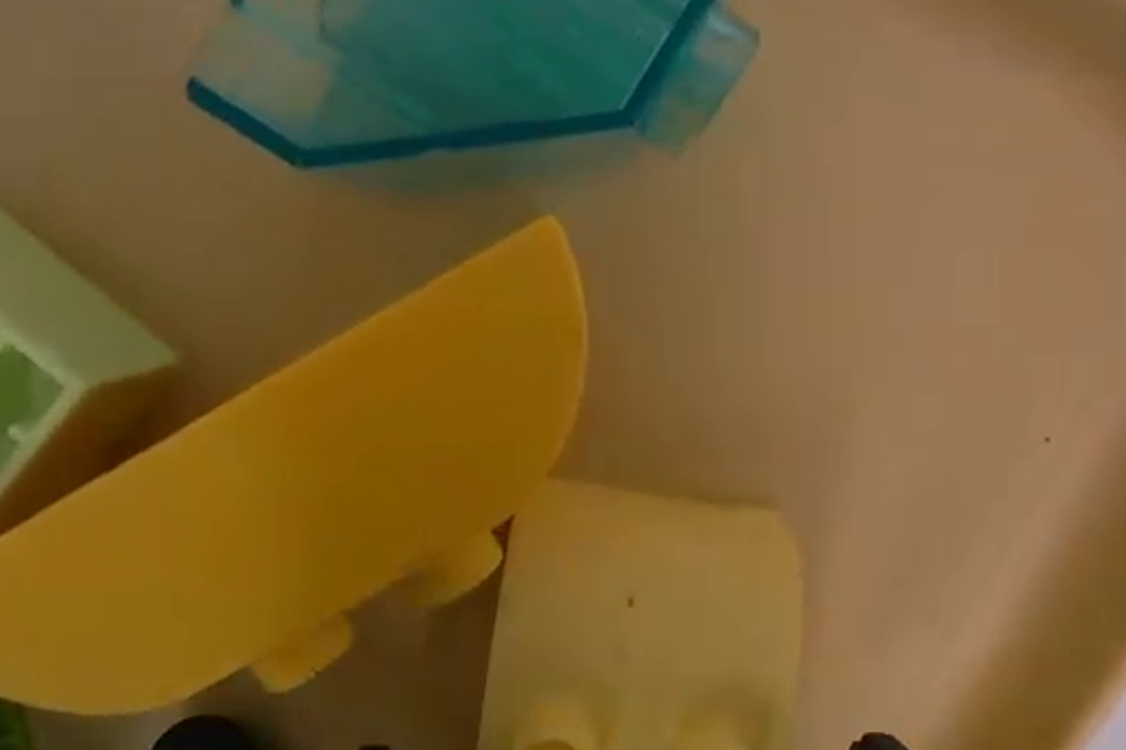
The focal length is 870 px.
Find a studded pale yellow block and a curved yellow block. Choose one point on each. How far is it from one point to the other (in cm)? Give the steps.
Studded pale yellow block: at (647, 602), depth ≈ 9.4 cm
Curved yellow block: at (318, 467), depth ≈ 7.2 cm
Gap across the image ≈ 3.2 cm
Depth gap = 9.4 − 7.2 = 2.2 cm
Total distance = √(gap across the image² + depth gap²) = √(3.2² + 2.2²) = 3.9 cm
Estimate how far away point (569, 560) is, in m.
0.094
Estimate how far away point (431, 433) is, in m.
0.073
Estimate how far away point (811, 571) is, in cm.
10.8
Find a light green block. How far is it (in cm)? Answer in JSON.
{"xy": [83, 320], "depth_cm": 8.6}
